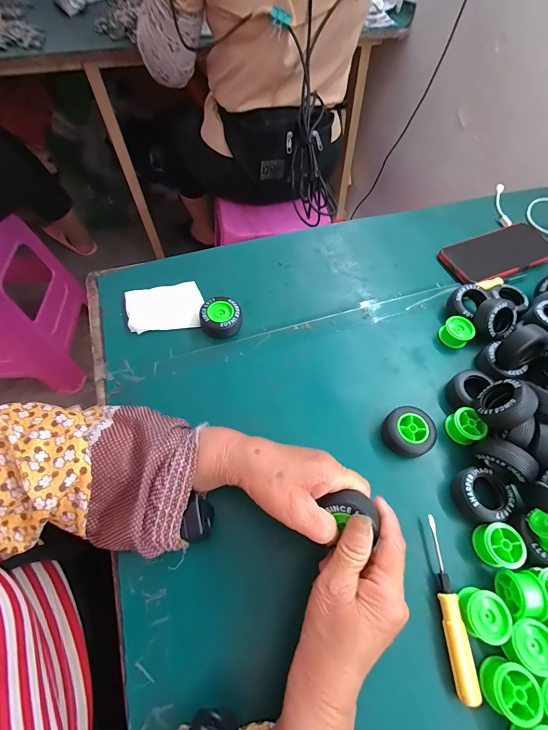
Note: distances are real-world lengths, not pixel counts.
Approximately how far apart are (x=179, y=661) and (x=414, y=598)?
0.651ft

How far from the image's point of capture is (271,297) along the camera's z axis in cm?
43.2

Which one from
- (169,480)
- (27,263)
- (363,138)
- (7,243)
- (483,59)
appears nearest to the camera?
(169,480)

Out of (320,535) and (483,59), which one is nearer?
(320,535)

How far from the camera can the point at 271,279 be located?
0.44 metres

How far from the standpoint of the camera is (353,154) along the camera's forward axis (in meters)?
1.29

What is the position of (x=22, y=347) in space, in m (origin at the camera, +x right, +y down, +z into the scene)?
(-0.706, -0.048, 0.926)

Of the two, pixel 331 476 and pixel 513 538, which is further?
pixel 513 538

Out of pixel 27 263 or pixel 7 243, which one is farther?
pixel 27 263

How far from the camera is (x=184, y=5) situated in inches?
20.12

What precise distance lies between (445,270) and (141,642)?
541mm

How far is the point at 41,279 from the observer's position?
3.724 feet

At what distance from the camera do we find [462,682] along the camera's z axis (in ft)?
0.81

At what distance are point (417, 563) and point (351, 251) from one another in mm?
391

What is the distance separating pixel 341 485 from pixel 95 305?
0.35 m

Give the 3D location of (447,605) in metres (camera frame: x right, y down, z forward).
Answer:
(0.141, 0.196, 0.268)

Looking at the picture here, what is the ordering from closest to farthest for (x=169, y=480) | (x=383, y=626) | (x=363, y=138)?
(x=383, y=626), (x=169, y=480), (x=363, y=138)

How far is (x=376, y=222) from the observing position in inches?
20.21

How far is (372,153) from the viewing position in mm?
1237

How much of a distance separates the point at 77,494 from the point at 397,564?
0.787ft

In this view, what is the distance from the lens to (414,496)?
12.79 inches

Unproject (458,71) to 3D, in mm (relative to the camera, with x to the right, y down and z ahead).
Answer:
(469, -745, 835)

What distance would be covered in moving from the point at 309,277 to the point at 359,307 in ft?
0.26
